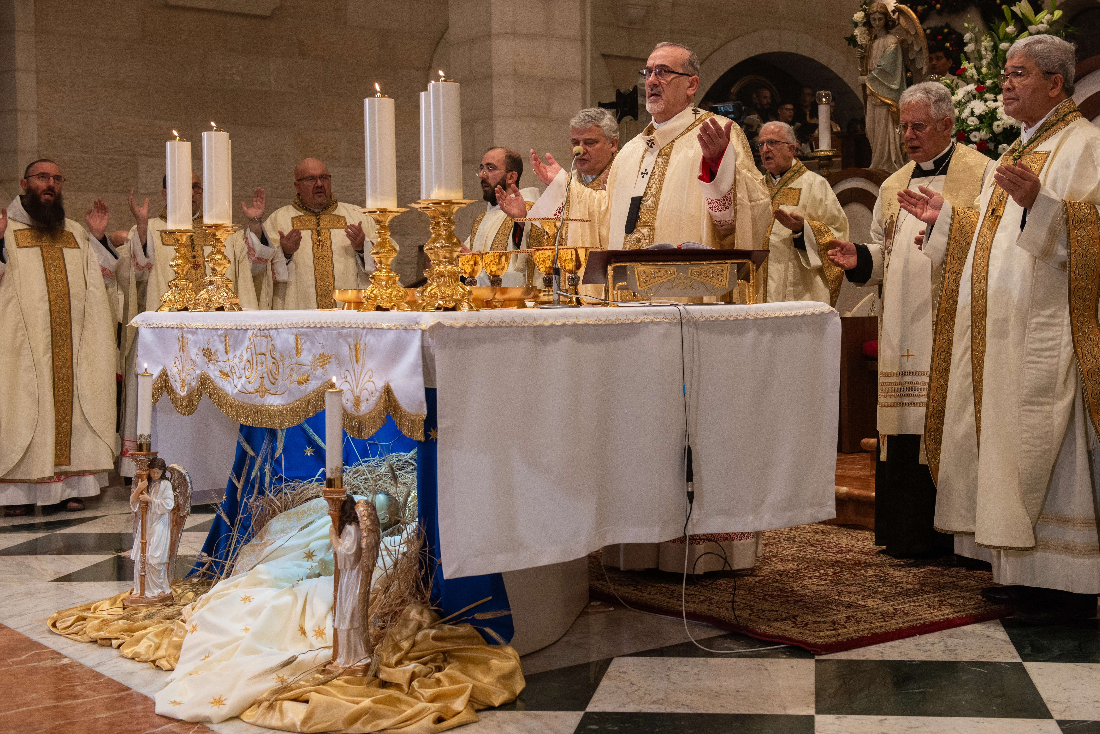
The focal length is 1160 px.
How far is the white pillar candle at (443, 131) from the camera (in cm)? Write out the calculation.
Endpoints: (444, 77), (446, 198)
True size ≈ 33.1 cm
Apparent size = √((446 - 444)² + (198 - 77)²) = 121 px
Depth = focal length · true size / apparent size = 1160 · 33.1 / 121 = 317.3 cm
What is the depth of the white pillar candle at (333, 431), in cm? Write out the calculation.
Endpoints: (333, 387), (333, 487)
True size ≈ 26.3 cm
Apparent size = 487 - 387 = 100 px
Depth = focal length · true size / apparent size = 1160 · 26.3 / 100 = 305.1 cm
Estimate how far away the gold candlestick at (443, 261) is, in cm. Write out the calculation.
Endpoints: (441, 199), (443, 308)
True size ≈ 29.8 cm
Apparent size = √((443 - 441)² + (308 - 199)²) = 109 px
Depth = focal length · true size / apparent size = 1160 · 29.8 / 109 = 317.1 cm
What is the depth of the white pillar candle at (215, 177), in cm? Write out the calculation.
Endpoints: (216, 130), (217, 223)
True size ≈ 33.4 cm
Apparent size = √((217 - 216)² + (223 - 130)²) = 93 px
Depth = focal length · true size / apparent size = 1160 · 33.4 / 93 = 416.6 cm
